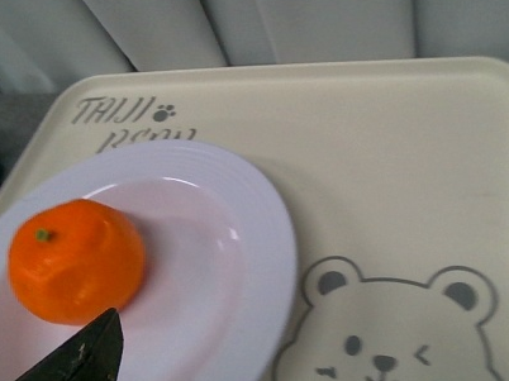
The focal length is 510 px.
TCP approach distance the plate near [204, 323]: 14.6 centimeters
lateral correction for the plate: Left
the orange separation from fingertips: 20.7 centimeters
